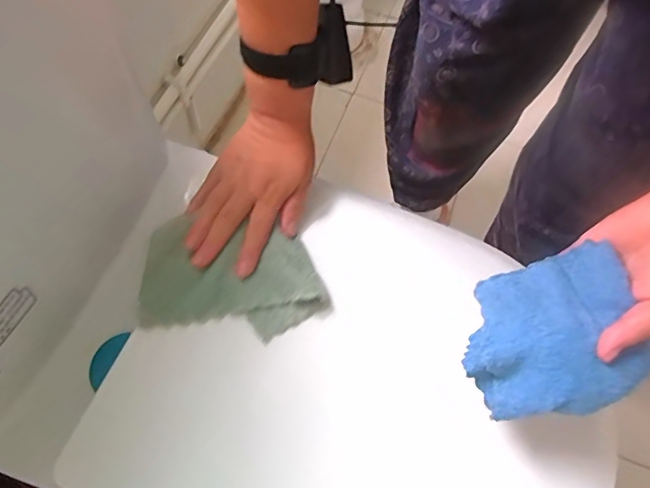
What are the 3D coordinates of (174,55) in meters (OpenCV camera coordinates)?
(-0.264, -0.330, 0.832)

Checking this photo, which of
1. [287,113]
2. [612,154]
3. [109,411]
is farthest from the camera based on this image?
[612,154]

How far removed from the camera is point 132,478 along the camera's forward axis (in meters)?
0.37

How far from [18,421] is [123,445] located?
130 millimetres

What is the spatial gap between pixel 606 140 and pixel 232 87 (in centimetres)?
80.0

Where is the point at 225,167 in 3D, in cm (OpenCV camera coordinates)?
(-9.3, -7.1, 44.2)

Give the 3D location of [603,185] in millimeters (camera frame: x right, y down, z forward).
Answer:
(297, -63, 507)

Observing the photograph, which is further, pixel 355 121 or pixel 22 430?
pixel 355 121

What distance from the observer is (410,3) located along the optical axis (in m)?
0.67

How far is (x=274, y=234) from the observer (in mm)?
442

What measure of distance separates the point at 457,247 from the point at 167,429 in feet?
1.04

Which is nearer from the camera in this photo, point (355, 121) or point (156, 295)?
point (156, 295)

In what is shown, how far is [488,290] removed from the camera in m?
0.38

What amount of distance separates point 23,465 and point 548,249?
2.016ft

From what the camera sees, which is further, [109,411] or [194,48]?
[194,48]

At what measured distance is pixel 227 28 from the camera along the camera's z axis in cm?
89.5

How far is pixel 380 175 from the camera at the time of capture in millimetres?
1145

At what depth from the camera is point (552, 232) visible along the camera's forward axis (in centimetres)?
59.5

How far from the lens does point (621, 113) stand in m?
0.47

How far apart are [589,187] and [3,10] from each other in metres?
0.55

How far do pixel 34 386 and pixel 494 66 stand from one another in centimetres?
58.7

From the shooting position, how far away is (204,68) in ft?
2.86

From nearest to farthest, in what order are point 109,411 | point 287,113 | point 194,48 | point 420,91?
point 109,411 < point 287,113 < point 420,91 < point 194,48
